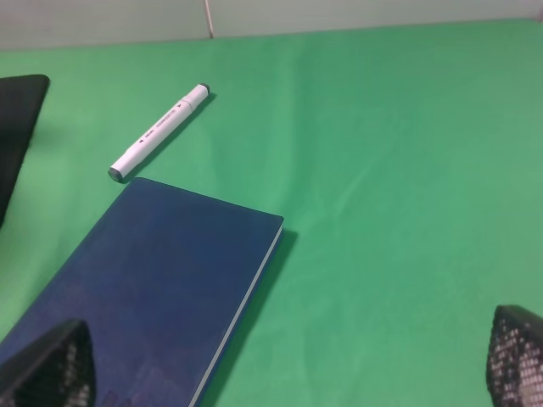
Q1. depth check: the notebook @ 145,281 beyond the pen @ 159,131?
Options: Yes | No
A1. No

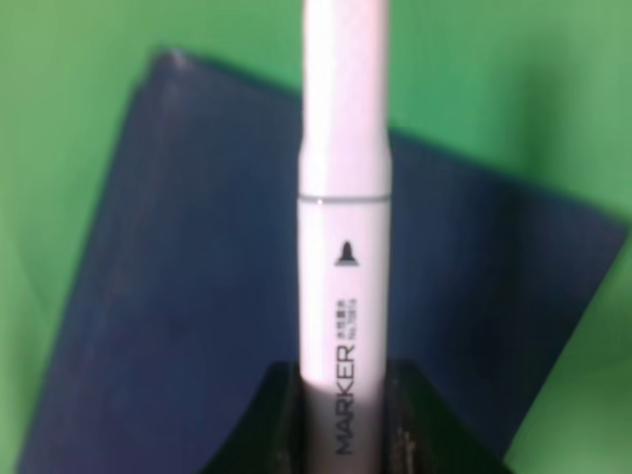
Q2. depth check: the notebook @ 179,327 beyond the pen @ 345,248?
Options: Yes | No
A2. Yes

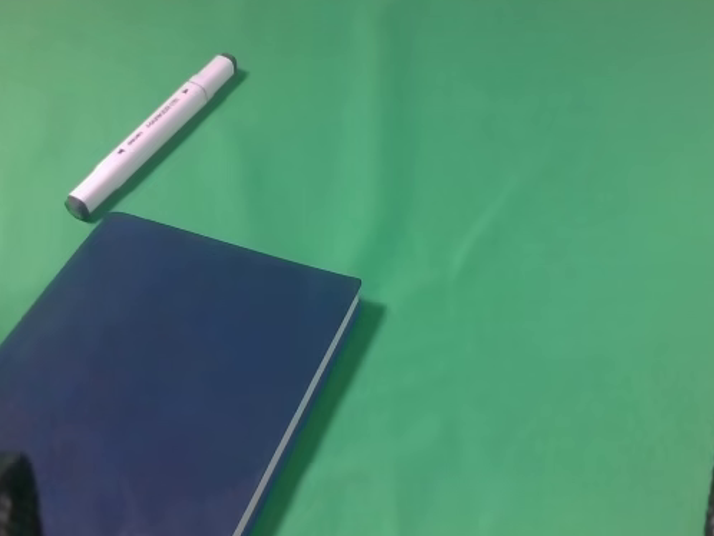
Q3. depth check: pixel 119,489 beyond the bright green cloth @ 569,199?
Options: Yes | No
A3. No

